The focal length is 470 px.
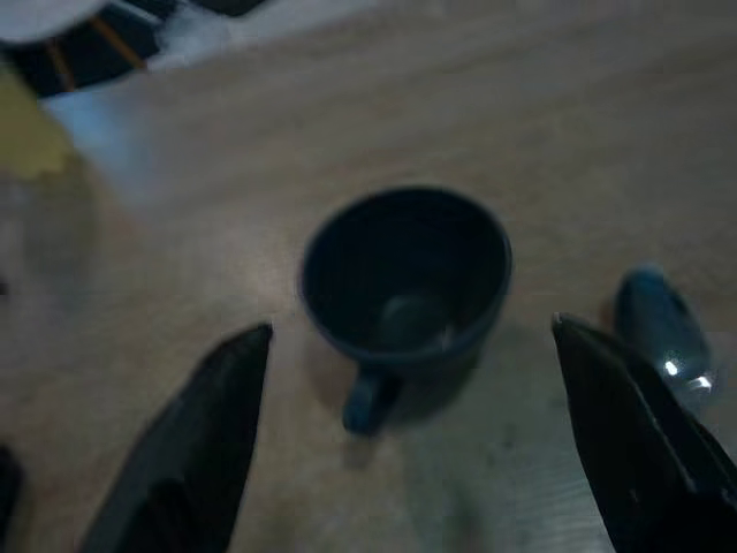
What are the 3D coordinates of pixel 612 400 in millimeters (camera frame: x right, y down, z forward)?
(40, 20, 81)

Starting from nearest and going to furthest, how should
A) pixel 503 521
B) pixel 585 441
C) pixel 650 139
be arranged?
pixel 585 441 → pixel 503 521 → pixel 650 139

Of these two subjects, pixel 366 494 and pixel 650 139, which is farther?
pixel 650 139

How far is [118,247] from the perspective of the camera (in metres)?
0.35

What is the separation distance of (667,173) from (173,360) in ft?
1.08

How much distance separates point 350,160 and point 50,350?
24.3 centimetres

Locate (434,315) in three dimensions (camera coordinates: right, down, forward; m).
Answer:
(0.032, 0.020, 0.266)

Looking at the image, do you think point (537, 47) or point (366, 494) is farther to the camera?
point (537, 47)

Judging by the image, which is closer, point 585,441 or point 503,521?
point 585,441

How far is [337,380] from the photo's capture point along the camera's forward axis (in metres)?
0.26

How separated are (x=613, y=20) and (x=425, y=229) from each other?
0.31m

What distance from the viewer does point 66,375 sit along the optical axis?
29.2 centimetres

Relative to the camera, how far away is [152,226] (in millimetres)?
358

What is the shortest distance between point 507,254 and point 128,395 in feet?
0.75

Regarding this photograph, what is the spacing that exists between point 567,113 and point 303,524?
0.32m

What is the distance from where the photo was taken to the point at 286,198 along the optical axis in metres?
0.35

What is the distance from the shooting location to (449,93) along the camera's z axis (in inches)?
15.32

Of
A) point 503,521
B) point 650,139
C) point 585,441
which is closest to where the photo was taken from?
point 585,441

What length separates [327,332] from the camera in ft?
0.67

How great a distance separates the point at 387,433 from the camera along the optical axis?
0.24 meters

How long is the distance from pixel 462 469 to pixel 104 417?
202 millimetres

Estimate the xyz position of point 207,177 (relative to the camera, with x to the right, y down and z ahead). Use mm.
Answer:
(-137, -82, 380)

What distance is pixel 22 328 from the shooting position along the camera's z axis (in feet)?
1.05
